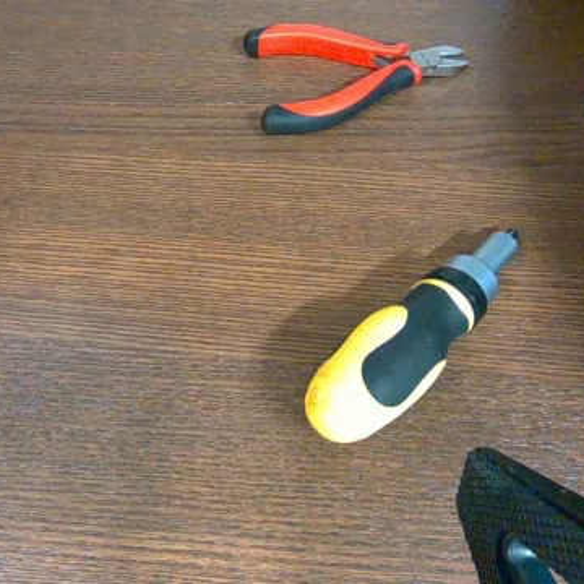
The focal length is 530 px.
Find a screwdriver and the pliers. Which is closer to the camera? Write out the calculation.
Screwdriver: pixel (385, 365), depth ≈ 16.3 cm
Pliers: pixel (403, 65), depth ≈ 25.2 cm
Depths: 16.3 < 25.2
Closer: screwdriver
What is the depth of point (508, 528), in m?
0.081
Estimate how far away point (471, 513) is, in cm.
9.3
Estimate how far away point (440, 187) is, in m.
0.233
